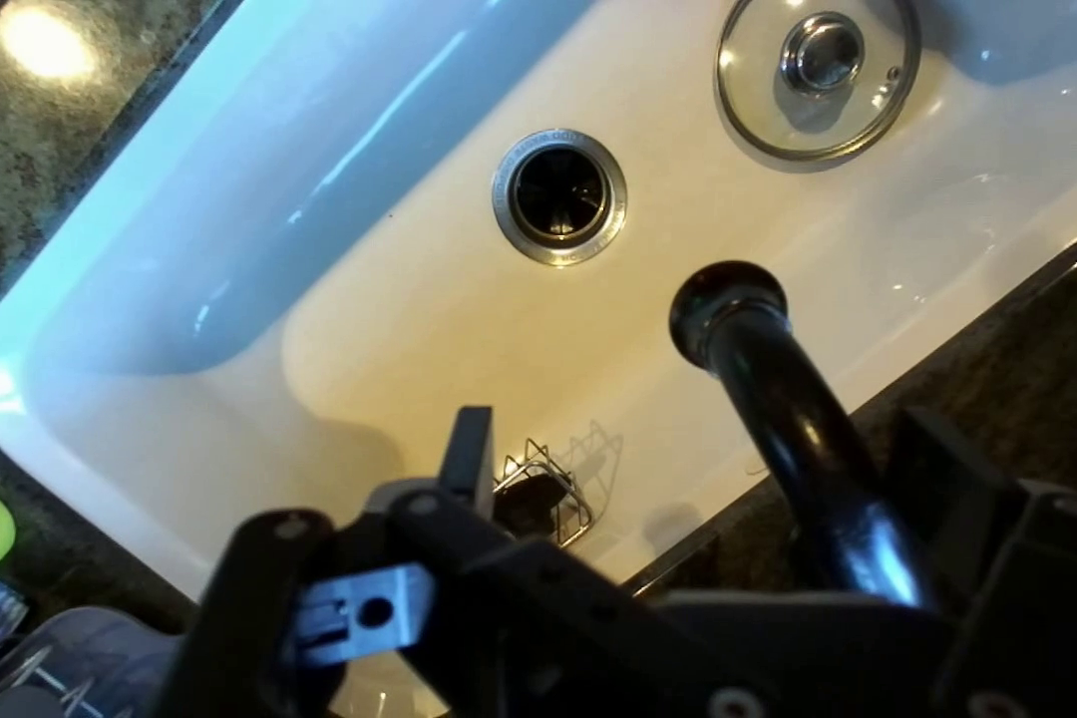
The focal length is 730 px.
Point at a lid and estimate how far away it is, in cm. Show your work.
Position in the image: (817, 56)
Opposite edges: (717, 80), (912, 80)
Apparent size = 912 - 717 = 195 px
Real size ≈ 15.1 cm
Depth = focal length · real size / apparent size = 730 · 15.1 / 195 = 56.5 cm
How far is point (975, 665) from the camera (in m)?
0.075
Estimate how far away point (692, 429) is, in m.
0.581
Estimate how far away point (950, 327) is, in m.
0.443
